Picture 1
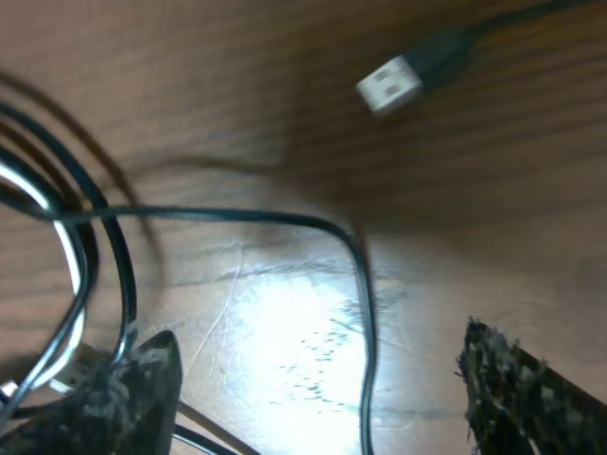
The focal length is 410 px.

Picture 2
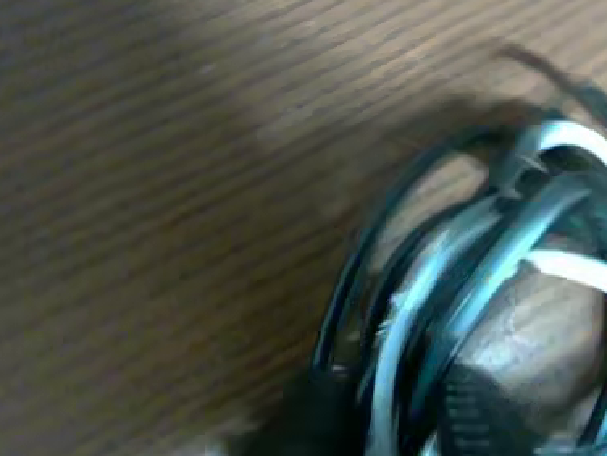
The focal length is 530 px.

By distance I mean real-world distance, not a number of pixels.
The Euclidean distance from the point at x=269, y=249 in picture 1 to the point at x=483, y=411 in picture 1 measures 3.1 inches.
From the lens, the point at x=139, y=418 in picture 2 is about 4.4 inches away.
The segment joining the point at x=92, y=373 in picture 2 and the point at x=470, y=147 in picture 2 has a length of 3.7 inches.
